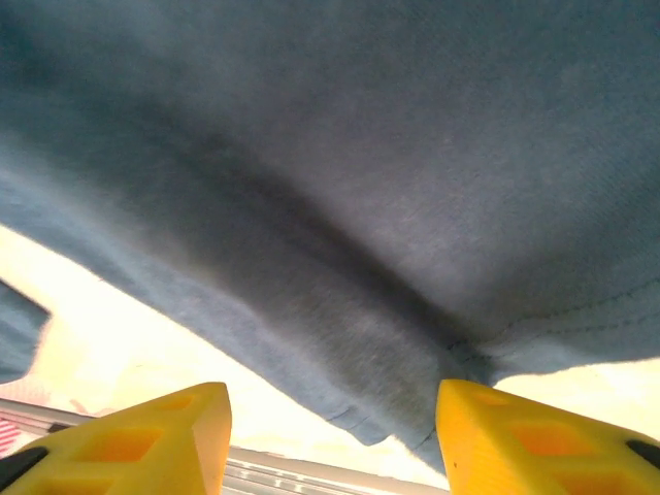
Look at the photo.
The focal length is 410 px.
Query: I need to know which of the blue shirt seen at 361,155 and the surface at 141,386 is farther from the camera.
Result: the surface at 141,386
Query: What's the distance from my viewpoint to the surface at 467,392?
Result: roughly 3.2 inches
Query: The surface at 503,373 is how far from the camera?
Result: roughly 4.2 inches
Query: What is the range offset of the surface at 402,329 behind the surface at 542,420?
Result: roughly 1.3 inches
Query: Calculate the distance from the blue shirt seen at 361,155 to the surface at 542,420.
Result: roughly 2.3 inches
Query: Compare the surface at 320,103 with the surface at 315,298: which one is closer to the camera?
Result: the surface at 320,103
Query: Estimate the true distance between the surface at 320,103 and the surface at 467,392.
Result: roughly 2.5 inches
